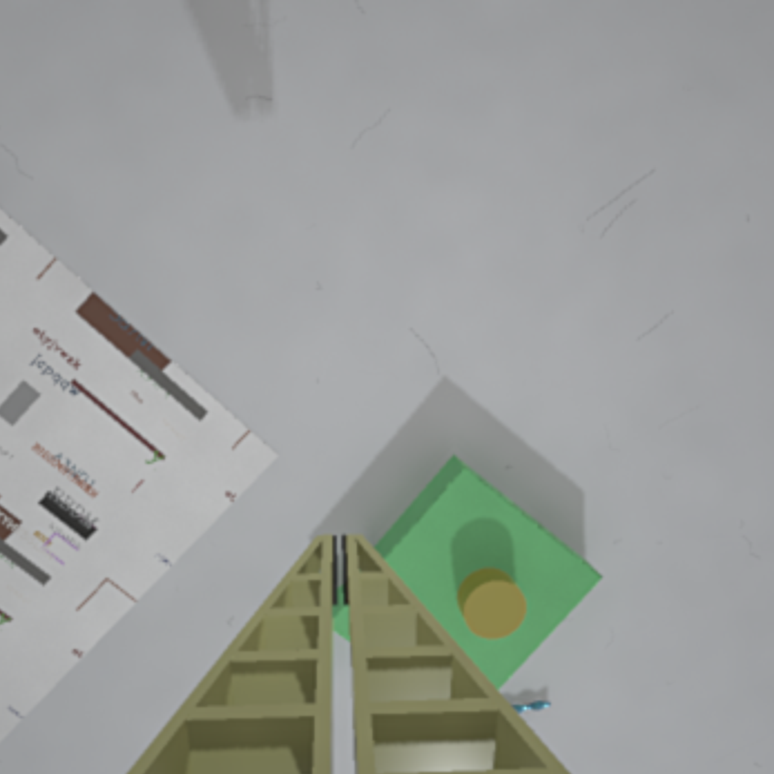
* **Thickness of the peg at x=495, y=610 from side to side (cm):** 2.0
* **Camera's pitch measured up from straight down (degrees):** 13
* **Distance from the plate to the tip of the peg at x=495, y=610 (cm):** 0.8
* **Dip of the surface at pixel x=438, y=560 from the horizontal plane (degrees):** 0
